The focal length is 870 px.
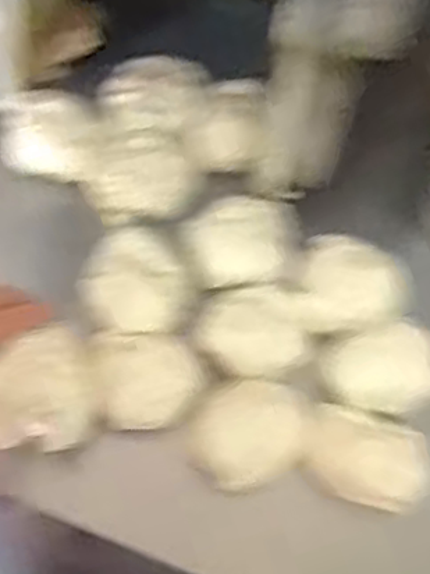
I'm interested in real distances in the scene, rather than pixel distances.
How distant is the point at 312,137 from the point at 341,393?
0.178 meters

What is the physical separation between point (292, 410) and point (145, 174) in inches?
8.47

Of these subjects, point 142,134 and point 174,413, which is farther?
point 142,134

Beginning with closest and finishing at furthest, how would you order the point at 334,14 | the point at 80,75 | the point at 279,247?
the point at 334,14
the point at 279,247
the point at 80,75

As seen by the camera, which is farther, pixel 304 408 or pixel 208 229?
pixel 208 229

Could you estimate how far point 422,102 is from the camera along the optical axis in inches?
26.52

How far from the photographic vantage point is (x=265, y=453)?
560 mm

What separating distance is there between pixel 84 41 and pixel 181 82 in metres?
0.084

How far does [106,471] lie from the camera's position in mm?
563

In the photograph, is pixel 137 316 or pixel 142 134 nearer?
pixel 137 316

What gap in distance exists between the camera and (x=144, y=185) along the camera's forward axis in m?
0.658

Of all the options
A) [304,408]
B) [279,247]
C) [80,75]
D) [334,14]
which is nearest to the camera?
[334,14]

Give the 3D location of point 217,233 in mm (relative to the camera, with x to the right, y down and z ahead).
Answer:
(1, -37, 630)

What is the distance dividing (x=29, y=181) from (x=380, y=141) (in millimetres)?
272

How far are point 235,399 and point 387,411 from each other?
10.9 centimetres

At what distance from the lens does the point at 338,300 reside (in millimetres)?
616

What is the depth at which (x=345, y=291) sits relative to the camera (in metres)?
0.617

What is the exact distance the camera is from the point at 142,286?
1.985 feet

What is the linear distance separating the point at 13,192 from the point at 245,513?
0.311 m

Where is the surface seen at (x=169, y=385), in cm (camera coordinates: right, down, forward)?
(-3.1, 6.6, 58.0)

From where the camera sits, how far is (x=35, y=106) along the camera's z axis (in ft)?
2.236

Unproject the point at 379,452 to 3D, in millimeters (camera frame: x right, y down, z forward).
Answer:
(103, 104, 548)

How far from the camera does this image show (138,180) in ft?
2.162
